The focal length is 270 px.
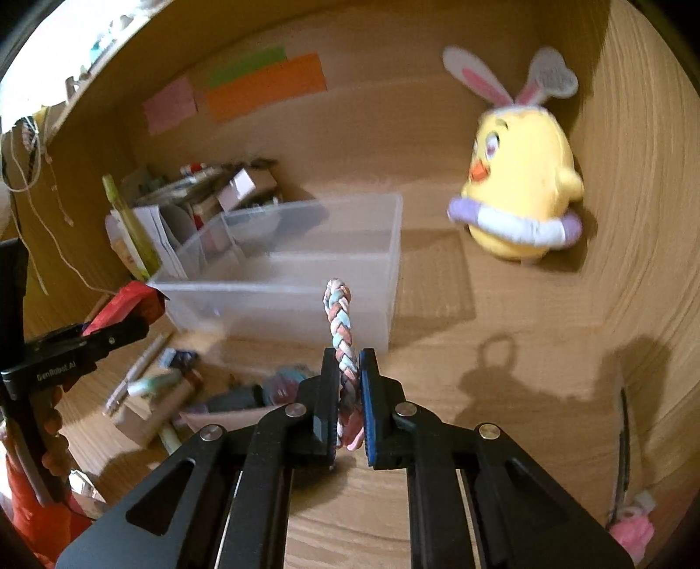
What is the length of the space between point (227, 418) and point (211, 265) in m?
0.229

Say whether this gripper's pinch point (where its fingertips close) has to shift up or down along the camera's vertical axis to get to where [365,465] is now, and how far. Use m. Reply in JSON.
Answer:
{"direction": "down", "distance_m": 0.080}

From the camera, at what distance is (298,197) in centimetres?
43.2

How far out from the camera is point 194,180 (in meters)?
0.329

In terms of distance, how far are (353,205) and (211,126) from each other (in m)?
0.315

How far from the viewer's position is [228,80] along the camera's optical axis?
0.307m

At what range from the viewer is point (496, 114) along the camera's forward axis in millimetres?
210

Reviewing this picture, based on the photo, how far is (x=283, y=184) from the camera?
422mm

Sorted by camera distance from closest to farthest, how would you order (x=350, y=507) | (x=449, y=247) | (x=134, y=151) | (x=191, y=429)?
(x=350, y=507) < (x=191, y=429) < (x=449, y=247) < (x=134, y=151)

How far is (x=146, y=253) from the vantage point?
1.206 ft

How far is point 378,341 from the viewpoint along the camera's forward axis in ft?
0.701

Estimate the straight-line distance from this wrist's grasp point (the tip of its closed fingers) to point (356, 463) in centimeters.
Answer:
8.3

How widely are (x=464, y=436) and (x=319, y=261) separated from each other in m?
0.295

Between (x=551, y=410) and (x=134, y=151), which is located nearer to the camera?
(x=551, y=410)

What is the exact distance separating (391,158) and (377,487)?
39.1 cm

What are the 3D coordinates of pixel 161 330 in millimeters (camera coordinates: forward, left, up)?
(299, 247, -54)

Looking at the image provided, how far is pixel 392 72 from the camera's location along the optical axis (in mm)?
271

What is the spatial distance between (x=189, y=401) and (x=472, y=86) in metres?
0.478

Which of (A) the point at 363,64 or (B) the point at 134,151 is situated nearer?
(A) the point at 363,64

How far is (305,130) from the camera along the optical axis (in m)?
0.355

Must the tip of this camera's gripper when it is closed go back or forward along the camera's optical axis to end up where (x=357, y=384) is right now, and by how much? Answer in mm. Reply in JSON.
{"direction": "back", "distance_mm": 27}

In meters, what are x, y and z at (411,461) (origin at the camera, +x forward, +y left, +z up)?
(0.061, -0.018, -0.047)

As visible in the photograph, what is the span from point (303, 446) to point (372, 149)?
38.6 centimetres

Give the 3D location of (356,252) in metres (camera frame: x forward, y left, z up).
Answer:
(0.342, -0.014, 0.049)

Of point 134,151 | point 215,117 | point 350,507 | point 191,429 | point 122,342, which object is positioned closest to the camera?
point 350,507

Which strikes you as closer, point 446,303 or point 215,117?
point 446,303

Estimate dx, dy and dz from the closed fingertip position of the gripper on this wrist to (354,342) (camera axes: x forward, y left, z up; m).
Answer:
(0.092, -0.007, -0.006)
